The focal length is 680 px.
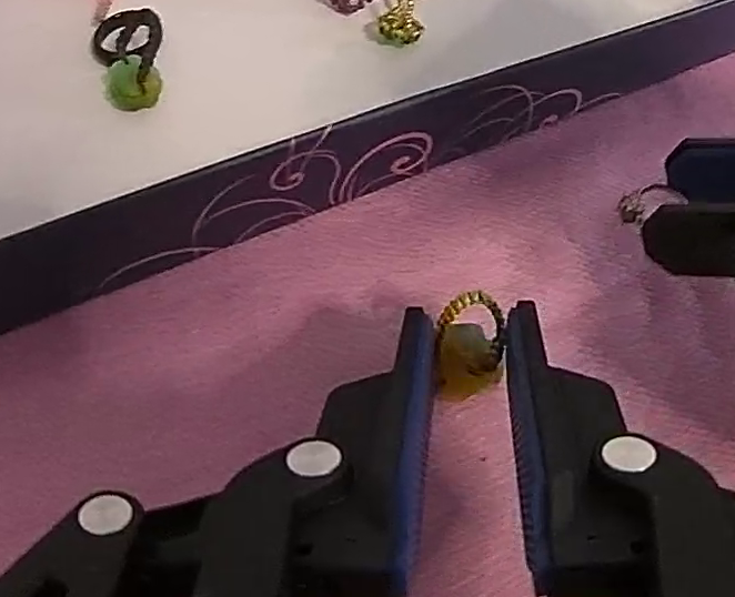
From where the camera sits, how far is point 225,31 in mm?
193

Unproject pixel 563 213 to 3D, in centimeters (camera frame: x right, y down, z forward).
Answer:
(5.0, -2.1, 16.8)

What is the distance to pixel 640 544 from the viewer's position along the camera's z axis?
72 mm

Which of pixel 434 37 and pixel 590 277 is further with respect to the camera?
pixel 434 37

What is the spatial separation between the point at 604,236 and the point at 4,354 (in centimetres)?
14.9

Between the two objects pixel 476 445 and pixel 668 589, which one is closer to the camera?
pixel 668 589

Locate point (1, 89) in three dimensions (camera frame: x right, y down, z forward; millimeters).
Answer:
(-112, -56, 178)

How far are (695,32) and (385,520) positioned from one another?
0.17 meters

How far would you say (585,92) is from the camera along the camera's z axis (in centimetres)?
17.5

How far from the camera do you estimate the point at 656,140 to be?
181mm

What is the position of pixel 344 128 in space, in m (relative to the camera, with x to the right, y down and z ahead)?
(-0.005, -0.035, 0.140)

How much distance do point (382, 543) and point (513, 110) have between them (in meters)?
0.12

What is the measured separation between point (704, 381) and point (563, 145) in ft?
0.25

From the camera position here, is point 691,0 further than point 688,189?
Yes

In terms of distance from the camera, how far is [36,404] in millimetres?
138

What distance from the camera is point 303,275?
0.16 meters

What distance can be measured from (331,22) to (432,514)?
0.14 meters

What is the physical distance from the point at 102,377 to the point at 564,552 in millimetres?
106

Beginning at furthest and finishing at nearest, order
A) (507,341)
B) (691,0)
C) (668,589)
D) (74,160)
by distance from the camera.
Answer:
(691,0) > (74,160) > (507,341) > (668,589)

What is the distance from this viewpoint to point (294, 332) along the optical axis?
0.493ft

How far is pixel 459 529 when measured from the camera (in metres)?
0.13

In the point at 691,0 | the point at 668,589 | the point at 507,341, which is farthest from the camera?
the point at 691,0

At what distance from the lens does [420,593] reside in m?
0.12
